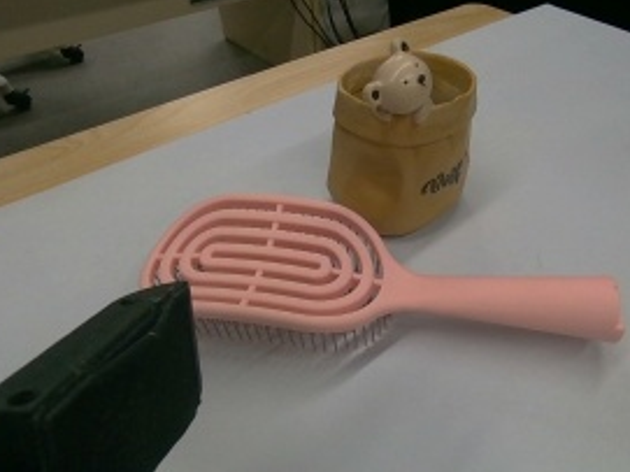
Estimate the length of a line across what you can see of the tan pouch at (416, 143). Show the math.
Real span ≈ 7.4 cm
Edges: (333, 137), (468, 148)
Span in the image = √((468 - 333)² + (148 - 137)²) = 135 px
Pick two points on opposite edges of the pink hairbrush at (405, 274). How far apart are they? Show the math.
Real span ≈ 21.5 cm
Edges: (151, 253), (617, 292)
Span in the image = √((617 - 151)² + (292 - 253)²) = 468 px
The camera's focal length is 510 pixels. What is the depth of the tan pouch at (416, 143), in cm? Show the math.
Depth = focal length · real span / span in the image = 510 · 7.4 / 135 = 28.0 cm
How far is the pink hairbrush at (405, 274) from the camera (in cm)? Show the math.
Depth = focal length · real span / span in the image = 510 · 21.5 / 468 = 23.4 cm
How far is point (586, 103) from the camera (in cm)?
41.7
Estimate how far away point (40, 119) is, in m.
1.540
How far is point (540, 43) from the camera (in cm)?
50.2
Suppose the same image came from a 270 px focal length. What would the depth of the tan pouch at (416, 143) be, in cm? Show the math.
Depth = focal length · real span / span in the image = 270 · 7.4 / 135 = 14.8 cm
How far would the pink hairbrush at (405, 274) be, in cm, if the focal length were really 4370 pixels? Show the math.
Depth = focal length · real span / span in the image = 4370 · 21.5 / 468 = 200.8 cm
